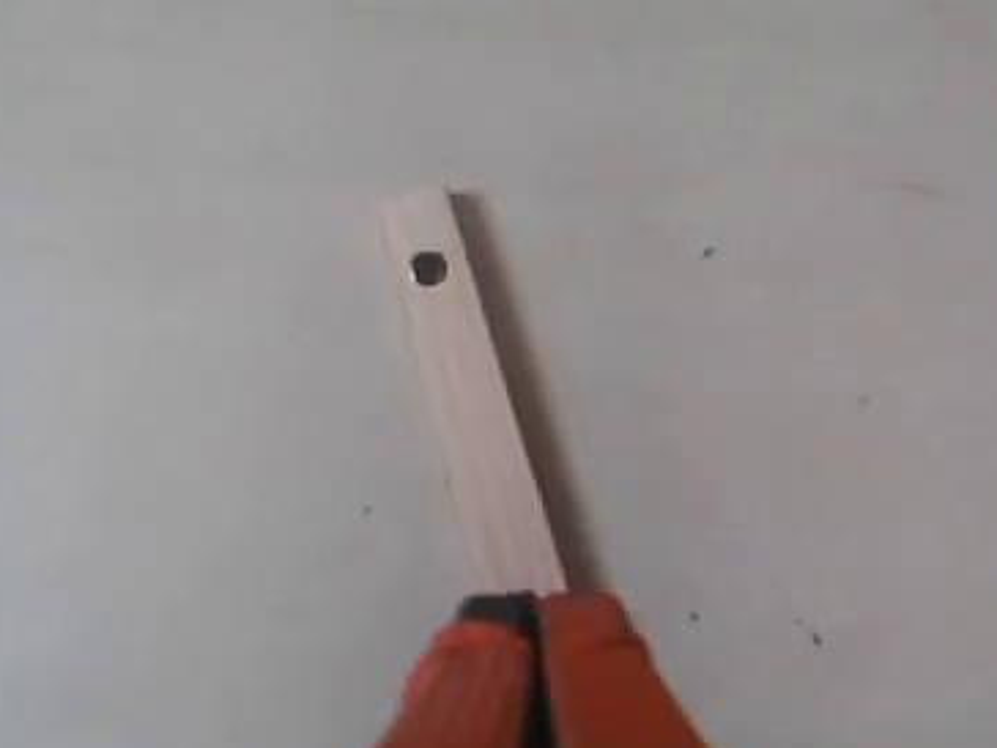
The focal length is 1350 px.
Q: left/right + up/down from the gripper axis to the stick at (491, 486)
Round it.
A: 1 cm to the left, 6 cm down.
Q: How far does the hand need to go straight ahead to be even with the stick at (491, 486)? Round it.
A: 15 cm.
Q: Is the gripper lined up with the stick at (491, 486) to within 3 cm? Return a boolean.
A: false
